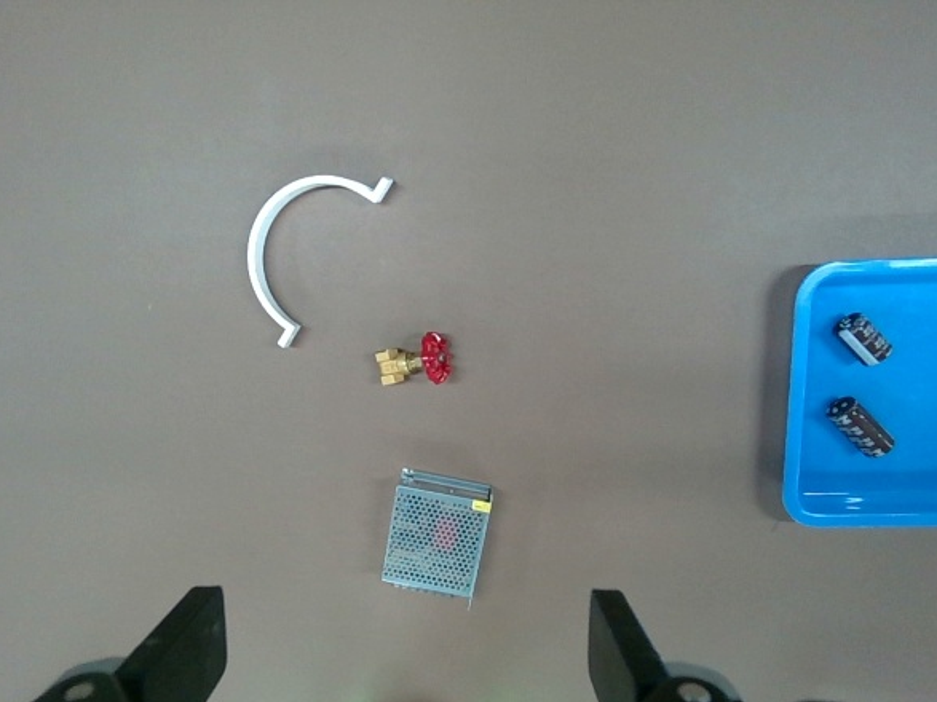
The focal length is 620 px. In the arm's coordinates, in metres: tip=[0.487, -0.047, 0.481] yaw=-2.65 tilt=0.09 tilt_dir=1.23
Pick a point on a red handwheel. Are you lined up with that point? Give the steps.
Red handwheel: at (434, 354)
Spot straight below the gripper: (466, 380)
Offset right in the image ≈ -0.029 m
Offset up in the image ≈ 0.030 m
Image right, in the arm's axes = (cos(yaw), sin(yaw)) = (cos(-2.65), sin(-2.65)) = (-0.882, -0.472)
Image up, in the arm's axes = (-sin(yaw), cos(yaw)) = (0.472, -0.882)
Move = offset right × image right + offset up × image up = -0.029 × (-0.882, -0.472) + 0.030 × (0.472, -0.882) = (0.040, -0.013) m
Goal = tip + move = (0.487, -0.047) + (0.040, -0.013) = (0.527, -0.060) m
Distance to move = √(0.040² + (-0.013)²) = 0.042 m
Lined up (within 0.02 m)? 0.042 ≥ 0.02, so no
